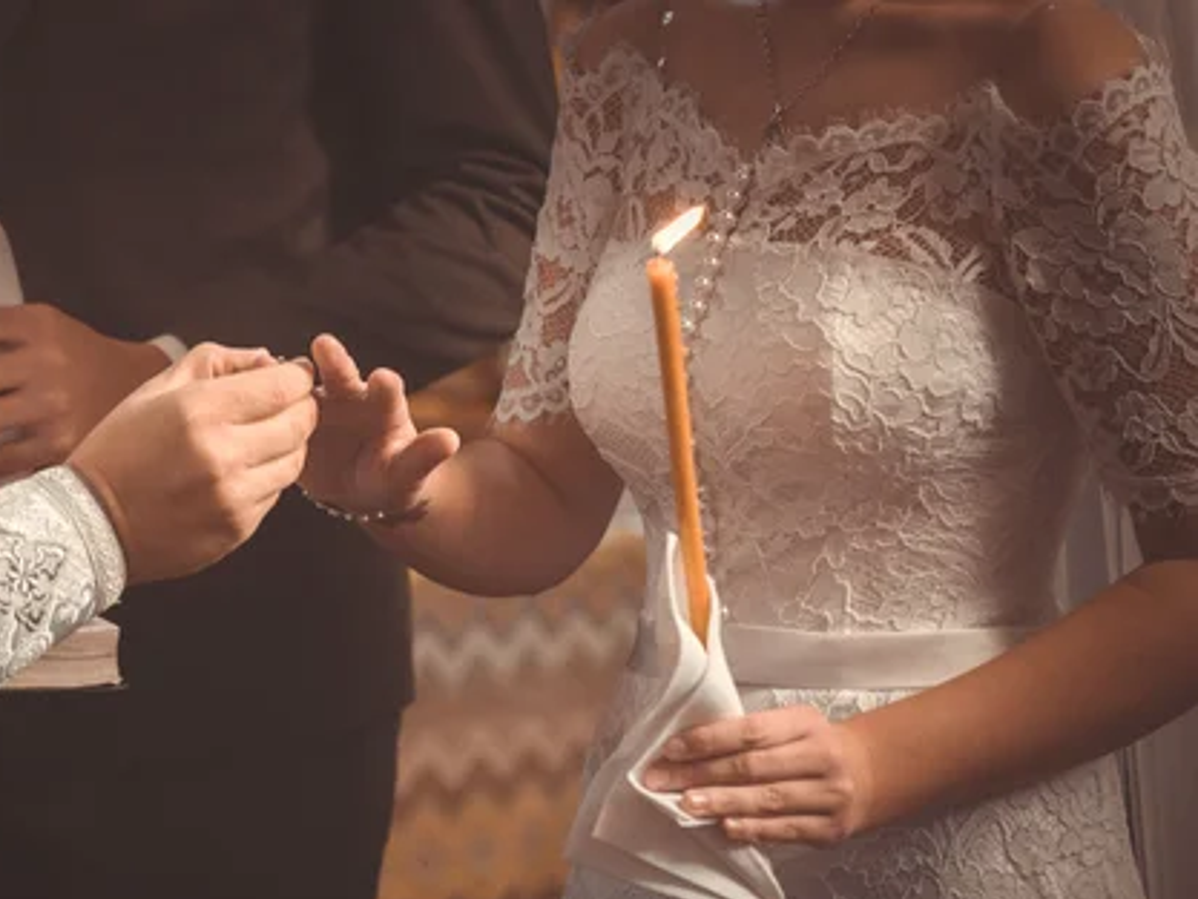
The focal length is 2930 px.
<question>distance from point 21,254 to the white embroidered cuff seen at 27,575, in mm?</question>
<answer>approx 607 mm</answer>
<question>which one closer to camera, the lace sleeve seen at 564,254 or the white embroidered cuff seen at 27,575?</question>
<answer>The white embroidered cuff.</answer>
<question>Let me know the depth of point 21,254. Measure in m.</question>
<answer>Estimated at 2.344 m.</answer>
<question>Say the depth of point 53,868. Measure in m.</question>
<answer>2.420 m, roughly.</answer>
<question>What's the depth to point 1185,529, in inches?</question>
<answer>It's about 73.2 in away.</answer>
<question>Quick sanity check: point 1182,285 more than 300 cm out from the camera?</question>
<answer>No</answer>
